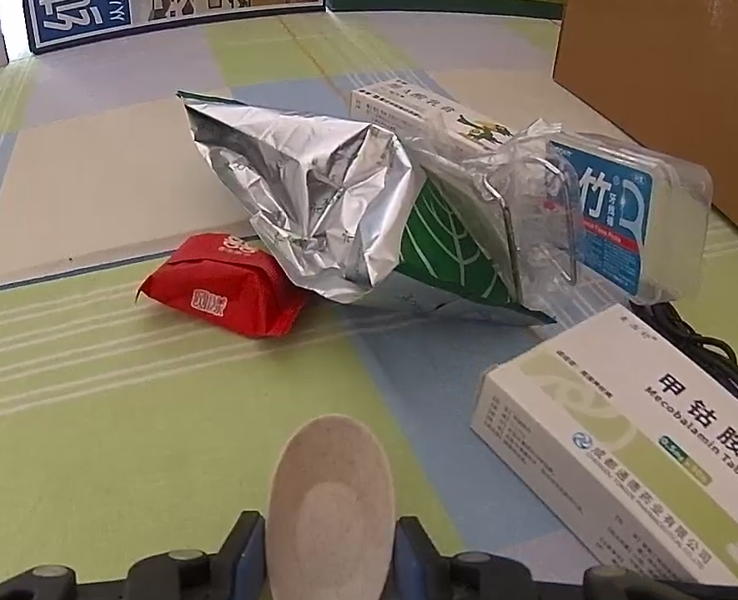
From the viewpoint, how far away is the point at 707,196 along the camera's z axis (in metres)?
0.208

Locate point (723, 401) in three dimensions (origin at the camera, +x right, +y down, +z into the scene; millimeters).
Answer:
(118, 30, 181)

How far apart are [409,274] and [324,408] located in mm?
52

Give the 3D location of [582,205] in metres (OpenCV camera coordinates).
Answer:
(0.080, -0.037, 0.224)

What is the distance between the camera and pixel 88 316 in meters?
0.229

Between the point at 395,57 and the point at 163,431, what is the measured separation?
373 millimetres

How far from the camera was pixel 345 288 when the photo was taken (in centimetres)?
20.4

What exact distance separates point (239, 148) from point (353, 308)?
0.304 ft

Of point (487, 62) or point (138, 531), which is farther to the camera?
point (487, 62)

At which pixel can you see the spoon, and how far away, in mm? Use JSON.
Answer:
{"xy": [330, 516], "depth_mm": 151}

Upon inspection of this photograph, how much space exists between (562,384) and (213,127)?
192 mm

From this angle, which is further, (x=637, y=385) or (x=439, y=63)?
(x=439, y=63)

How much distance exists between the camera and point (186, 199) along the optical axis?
0.972ft

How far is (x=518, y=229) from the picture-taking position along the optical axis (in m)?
0.224

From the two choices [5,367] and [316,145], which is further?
[316,145]

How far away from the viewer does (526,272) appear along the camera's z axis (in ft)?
0.773

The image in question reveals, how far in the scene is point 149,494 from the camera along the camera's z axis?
17.2 centimetres

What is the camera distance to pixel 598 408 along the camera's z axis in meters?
0.176
